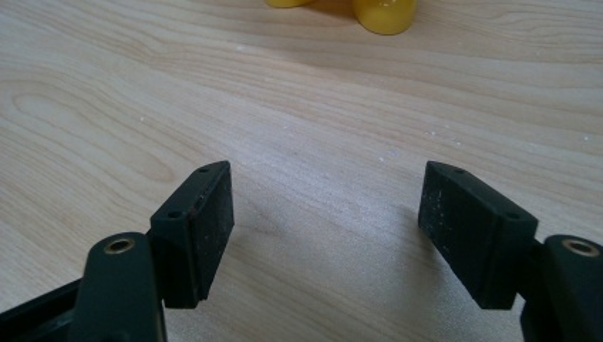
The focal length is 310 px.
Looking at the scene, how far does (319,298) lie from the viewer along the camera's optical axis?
0.098 meters

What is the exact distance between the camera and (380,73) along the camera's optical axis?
5.74 inches

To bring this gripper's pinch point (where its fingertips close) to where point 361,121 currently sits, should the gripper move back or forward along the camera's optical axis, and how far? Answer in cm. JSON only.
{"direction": "forward", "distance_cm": 2.0}

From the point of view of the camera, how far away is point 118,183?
124 millimetres

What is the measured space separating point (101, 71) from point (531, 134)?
0.202 m

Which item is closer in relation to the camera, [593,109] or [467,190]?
[467,190]

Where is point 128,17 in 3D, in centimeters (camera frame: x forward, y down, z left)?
(18.2, -9.1, 10.2)

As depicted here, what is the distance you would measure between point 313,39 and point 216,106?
0.063 meters

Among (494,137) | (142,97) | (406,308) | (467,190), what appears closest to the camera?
(467,190)

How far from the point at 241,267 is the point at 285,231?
0.75 inches

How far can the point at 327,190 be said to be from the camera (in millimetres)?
117

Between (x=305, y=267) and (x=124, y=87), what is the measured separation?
12.5 cm

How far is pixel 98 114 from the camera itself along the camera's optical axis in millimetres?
144

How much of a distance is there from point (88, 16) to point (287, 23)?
12.3cm

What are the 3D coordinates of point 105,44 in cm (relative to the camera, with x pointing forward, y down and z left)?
(17.0, -7.0, 10.8)

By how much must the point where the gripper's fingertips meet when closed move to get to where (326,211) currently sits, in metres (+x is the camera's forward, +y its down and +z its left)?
(0.000, 0.008, 0.000)

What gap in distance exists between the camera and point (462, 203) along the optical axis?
0.075 metres

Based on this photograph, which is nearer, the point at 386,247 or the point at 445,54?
the point at 386,247

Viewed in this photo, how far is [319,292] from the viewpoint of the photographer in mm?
99

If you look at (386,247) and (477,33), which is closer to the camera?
(386,247)

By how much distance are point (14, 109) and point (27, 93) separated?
1.0cm

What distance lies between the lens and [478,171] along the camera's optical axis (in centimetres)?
11.7

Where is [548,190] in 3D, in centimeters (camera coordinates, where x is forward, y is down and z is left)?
(11.2, 0.7, -9.0)

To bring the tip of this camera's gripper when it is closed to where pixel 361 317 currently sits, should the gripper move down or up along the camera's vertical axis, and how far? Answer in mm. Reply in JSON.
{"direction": "down", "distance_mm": 38}

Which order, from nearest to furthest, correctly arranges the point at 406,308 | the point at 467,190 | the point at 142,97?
the point at 467,190, the point at 406,308, the point at 142,97

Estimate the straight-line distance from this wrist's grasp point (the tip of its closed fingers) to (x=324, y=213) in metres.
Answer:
0.009

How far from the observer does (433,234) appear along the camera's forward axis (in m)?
0.099
